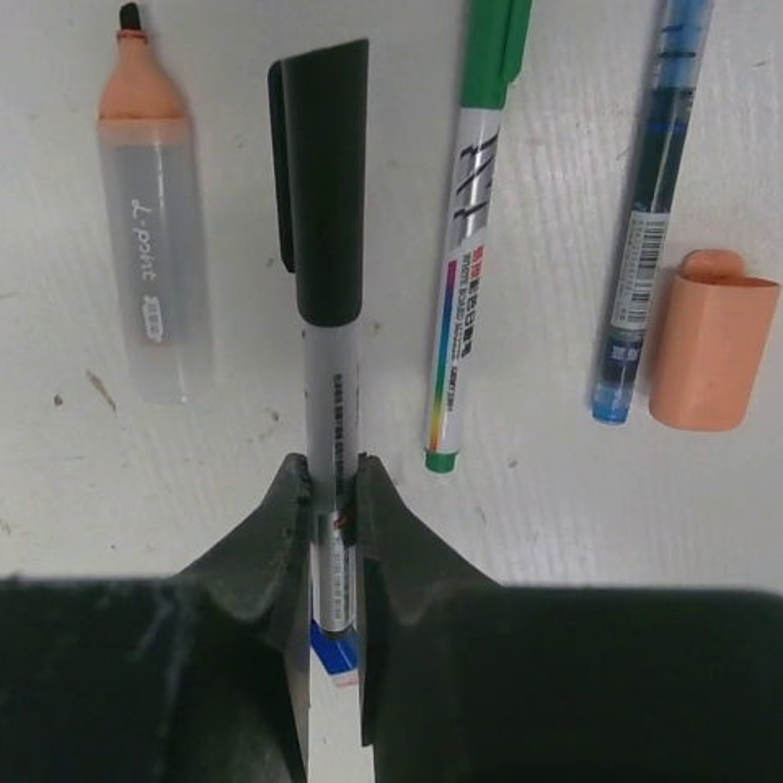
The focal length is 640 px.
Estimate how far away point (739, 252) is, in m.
0.163
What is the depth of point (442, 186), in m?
0.166
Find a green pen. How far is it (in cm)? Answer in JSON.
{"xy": [498, 23], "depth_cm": 14.2}
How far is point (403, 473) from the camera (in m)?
0.200
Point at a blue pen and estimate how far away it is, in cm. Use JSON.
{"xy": [658, 131], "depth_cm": 14.8}
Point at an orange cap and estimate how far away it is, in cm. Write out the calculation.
Location: (723, 309)
Endpoints: (691, 430), (735, 253)
Apparent size = sqrt((735 - 691)^2 + (430 - 253)^2) = 182 px
Physical size: about 4.7 cm
Depth = focal length * physical size / apparent size = 640 * 4.7 / 182 = 16.5 cm
